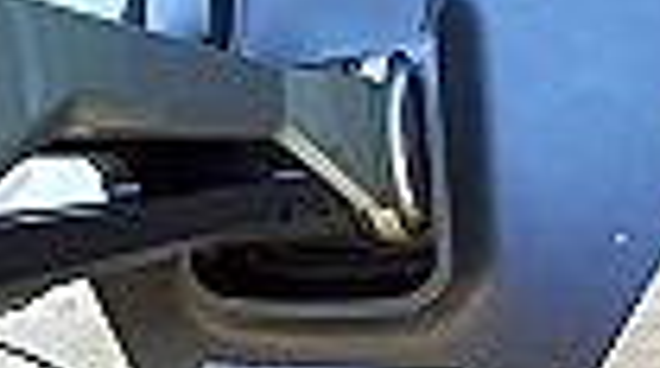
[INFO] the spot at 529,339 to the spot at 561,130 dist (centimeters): 14
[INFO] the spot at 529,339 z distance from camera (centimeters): 36
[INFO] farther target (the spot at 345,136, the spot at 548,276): spot at 548,276
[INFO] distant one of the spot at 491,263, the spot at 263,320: spot at 263,320
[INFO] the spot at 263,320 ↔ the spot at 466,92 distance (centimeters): 23
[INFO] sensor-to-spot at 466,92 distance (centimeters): 38
